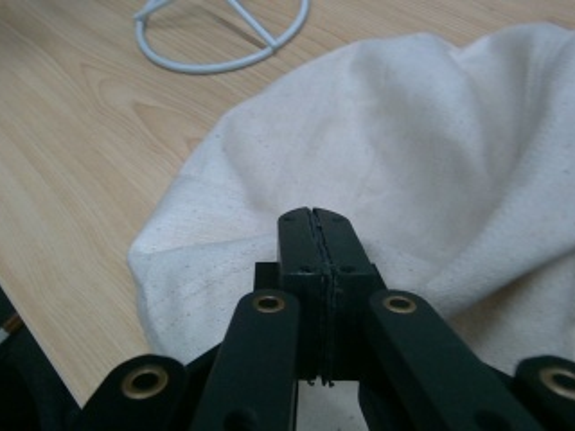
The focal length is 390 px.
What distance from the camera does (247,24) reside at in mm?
297

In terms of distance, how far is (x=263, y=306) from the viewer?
74 mm

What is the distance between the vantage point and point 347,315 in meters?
0.08

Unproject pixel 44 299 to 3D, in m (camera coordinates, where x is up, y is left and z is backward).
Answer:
(-0.043, 0.125, -0.196)

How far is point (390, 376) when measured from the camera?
0.06 meters

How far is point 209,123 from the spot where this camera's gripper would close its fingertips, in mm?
161

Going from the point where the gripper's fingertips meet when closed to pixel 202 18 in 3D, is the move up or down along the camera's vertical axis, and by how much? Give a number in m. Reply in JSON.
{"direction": "up", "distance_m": 0.163}

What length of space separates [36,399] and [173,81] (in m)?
0.24

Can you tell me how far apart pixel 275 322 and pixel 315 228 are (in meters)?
0.05

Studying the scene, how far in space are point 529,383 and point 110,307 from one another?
18.3 centimetres

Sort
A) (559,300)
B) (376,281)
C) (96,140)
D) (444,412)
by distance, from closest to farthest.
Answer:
(444,412) < (376,281) < (559,300) < (96,140)

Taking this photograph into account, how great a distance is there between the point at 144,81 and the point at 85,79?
0.05m

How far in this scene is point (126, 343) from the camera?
0.592ft

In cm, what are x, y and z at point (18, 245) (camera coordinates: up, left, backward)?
(-1.7, 15.1, -21.4)

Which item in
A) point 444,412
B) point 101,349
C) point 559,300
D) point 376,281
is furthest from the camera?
point 101,349

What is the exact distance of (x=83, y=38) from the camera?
311mm

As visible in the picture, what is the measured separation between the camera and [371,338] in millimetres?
69

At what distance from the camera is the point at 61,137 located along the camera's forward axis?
0.26 metres

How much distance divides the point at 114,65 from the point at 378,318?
0.970 feet

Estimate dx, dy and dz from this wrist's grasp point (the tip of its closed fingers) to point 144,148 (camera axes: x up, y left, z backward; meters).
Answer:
(0.049, 0.096, -0.130)

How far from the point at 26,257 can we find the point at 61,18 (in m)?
0.23

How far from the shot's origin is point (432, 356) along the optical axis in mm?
57

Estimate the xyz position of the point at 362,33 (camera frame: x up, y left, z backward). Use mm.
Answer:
(129, -53, -277)

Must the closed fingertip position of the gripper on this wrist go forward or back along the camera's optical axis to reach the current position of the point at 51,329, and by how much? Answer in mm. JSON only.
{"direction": "forward", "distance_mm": 75}

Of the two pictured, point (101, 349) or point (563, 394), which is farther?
point (101, 349)

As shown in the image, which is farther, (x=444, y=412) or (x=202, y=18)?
(x=202, y=18)

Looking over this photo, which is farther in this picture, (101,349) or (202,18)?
(202,18)
